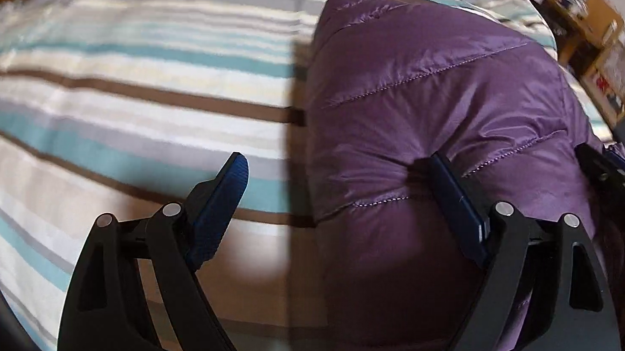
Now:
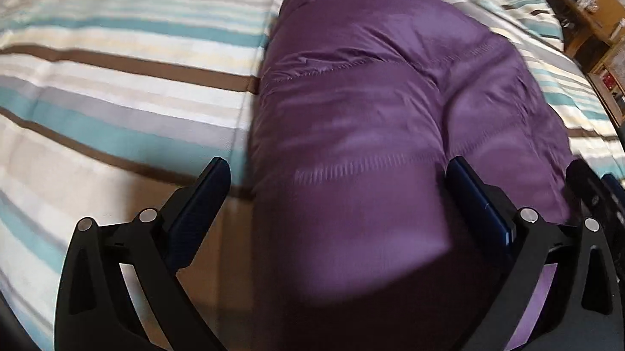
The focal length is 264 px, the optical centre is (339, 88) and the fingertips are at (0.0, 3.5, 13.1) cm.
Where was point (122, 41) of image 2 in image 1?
[148, 70]
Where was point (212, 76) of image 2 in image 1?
[249, 108]
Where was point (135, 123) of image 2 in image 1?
[177, 158]
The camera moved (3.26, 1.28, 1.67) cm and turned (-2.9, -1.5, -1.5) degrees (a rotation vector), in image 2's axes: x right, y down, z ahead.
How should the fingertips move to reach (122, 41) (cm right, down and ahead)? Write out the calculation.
In image 1: (148, 70)
Lens distortion: too large to triangulate
Depth ≈ 18.4 cm
Right of the camera ≈ -20.5 cm
Down from the camera ≈ -4.5 cm
Offset = (right, down, depth) − fingertips = (-20.5, -4.5, 18.4) − (0.0, 3.5, 13.1) = (-20.5, -8.0, 5.3) cm
Between the fingers? no
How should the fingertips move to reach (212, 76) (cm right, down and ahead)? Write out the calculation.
In image 1: (249, 108)
Lens distortion: too large to triangulate
Depth ≈ 18.9 cm
Right of the camera ≈ -9.9 cm
Down from the camera ≈ -0.9 cm
Offset = (right, down, depth) − fingertips = (-9.9, -0.9, 18.9) − (0.0, 3.5, 13.1) = (-9.9, -4.4, 5.8) cm
Between the fingers? no
